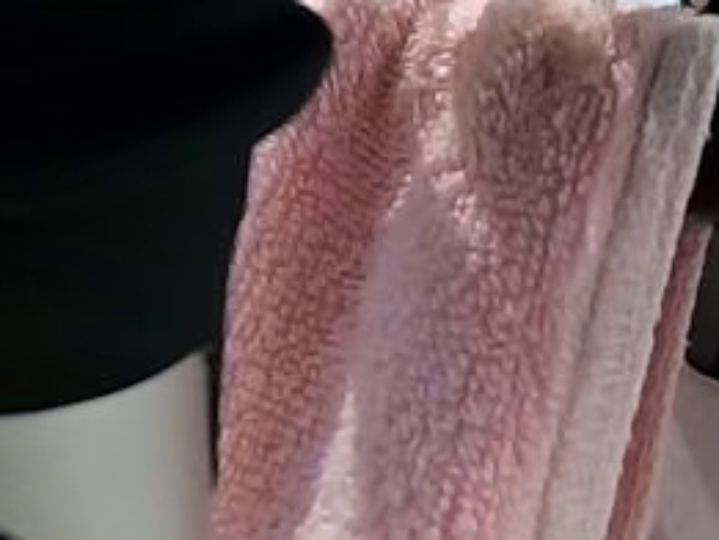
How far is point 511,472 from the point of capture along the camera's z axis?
10.6 cm

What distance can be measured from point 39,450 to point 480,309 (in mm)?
55

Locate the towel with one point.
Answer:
(428, 406)

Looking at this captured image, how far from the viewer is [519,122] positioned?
109 mm

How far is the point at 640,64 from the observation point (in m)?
0.10

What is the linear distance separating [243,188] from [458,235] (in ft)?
0.15

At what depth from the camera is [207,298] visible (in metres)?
0.07

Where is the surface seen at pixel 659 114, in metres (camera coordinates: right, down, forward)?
(0.037, -0.019, 0.102)

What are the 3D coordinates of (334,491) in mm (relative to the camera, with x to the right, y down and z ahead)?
(-3, 29, 117)

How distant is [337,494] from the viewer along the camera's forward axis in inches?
4.58

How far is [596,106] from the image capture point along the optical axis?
0.345 ft

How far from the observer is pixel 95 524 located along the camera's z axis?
0.244 feet

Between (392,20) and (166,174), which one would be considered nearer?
(166,174)

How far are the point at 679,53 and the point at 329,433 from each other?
0.07 m

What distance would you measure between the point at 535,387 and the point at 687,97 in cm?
4.1

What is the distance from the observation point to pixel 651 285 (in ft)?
0.34
